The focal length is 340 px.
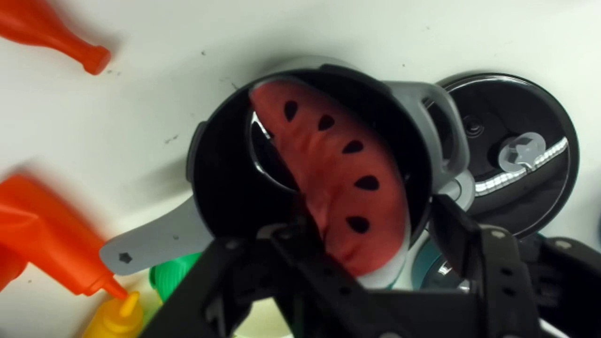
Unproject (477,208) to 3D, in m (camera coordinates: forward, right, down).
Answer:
(0.241, 0.123, 0.027)

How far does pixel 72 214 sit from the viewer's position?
0.802ft

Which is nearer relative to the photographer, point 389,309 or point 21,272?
point 389,309

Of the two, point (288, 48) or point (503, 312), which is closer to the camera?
point (503, 312)

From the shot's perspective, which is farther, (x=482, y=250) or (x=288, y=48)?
(x=288, y=48)

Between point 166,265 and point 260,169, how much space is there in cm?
8.8

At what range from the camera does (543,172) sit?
9.12 inches

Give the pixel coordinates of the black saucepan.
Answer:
(220, 155)

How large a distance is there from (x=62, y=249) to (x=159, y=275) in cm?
6.6

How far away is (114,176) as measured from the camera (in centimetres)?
24.2

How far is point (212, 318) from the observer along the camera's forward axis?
0.290ft

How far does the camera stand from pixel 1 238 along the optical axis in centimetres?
21.7

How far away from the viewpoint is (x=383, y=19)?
0.708ft

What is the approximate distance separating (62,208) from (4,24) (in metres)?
0.120

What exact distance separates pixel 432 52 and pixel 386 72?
0.032m

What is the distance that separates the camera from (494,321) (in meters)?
0.075

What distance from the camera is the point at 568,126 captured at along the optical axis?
0.226 m

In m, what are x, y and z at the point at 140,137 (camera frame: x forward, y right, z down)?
(0.232, -0.109, -0.022)
